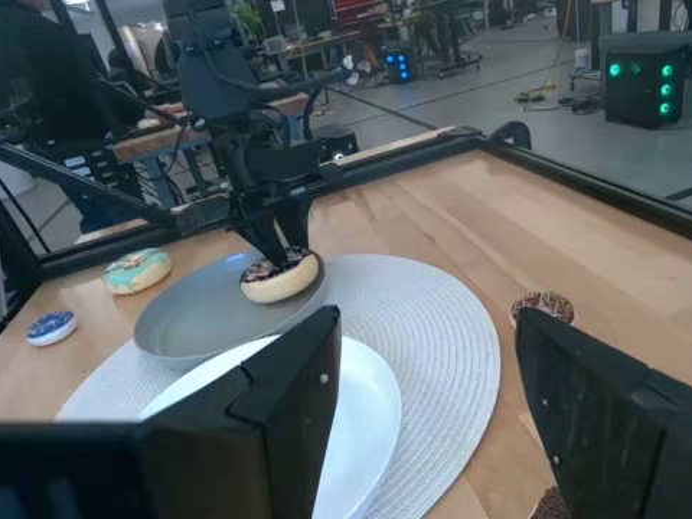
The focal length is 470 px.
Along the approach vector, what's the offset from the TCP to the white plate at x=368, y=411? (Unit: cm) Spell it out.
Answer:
Sixteen centimetres.
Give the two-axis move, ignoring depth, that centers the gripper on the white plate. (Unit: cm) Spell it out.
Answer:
Left: two centimetres, down: fifteen centimetres.
